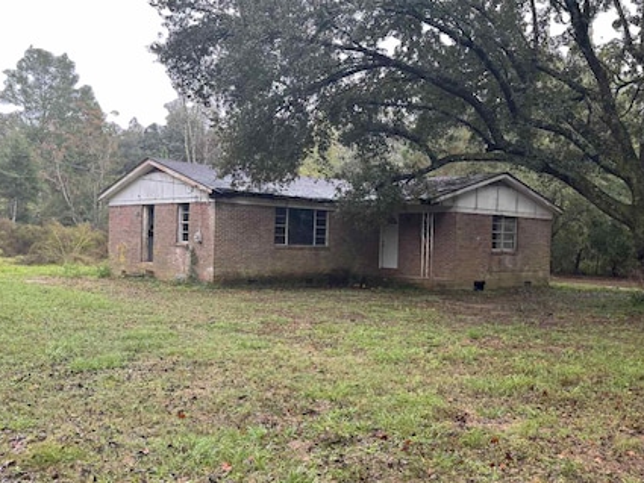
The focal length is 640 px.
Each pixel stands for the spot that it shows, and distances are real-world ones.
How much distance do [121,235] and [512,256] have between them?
12.5 metres

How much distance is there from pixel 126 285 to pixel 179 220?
2450mm

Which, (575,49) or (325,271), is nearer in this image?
(575,49)

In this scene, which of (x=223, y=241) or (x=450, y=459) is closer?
(x=450, y=459)

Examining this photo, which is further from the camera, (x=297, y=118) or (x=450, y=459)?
(x=297, y=118)

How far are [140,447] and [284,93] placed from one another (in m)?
9.55

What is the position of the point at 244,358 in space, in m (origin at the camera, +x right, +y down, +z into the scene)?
(-0.88, 1.34, 7.38)

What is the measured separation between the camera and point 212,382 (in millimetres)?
6248

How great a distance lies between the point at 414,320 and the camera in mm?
11211

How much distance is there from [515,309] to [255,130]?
672cm

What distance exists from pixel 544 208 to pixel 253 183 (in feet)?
34.0

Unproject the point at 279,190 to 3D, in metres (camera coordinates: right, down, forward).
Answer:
(-1.20, -1.47, 18.25)

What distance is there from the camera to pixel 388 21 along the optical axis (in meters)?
12.5

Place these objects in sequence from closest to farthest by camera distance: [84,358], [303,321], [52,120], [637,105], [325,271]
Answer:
[84,358] → [303,321] → [637,105] → [325,271] → [52,120]

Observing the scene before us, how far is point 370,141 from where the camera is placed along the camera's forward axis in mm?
16343

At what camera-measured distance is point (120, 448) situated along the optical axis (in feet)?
14.6

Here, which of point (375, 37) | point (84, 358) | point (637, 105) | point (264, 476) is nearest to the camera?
point (264, 476)

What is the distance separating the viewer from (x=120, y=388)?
599 cm

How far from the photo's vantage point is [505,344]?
342 inches

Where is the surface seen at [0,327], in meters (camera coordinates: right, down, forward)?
(-4.53, 1.22, 9.18)

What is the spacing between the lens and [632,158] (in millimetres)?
13488

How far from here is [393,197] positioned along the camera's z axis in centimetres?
1593

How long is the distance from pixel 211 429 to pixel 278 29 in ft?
28.5
